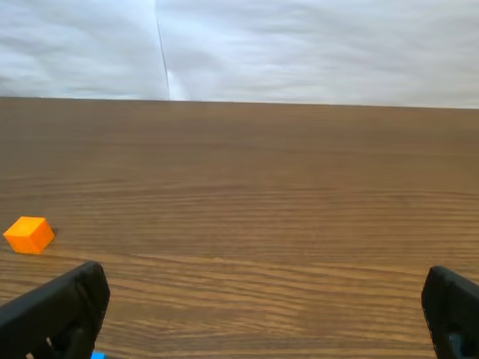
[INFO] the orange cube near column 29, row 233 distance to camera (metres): 0.32
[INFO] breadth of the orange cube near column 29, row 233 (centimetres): 4
